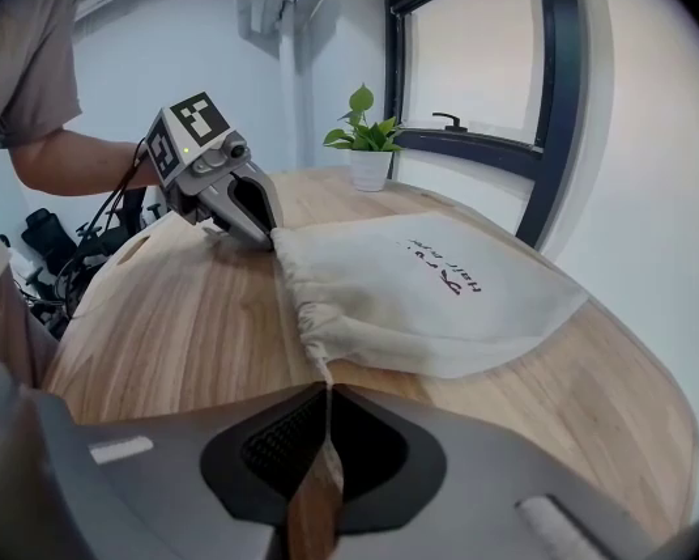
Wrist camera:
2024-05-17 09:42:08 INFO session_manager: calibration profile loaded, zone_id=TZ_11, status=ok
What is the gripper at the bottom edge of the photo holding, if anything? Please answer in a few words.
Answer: The drawstring of a cloth bag
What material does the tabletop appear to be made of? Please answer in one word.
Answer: Wood
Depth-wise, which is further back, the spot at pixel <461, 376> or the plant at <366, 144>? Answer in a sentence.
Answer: Given the spot at pixel <461, 376> and the plant at <366, 144>, the farther one from the lens is the plant at <366, 144>.
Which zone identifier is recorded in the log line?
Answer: The zone identifier recorded in the log line is TZ_11.
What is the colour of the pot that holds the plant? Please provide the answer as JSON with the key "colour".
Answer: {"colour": "white"}
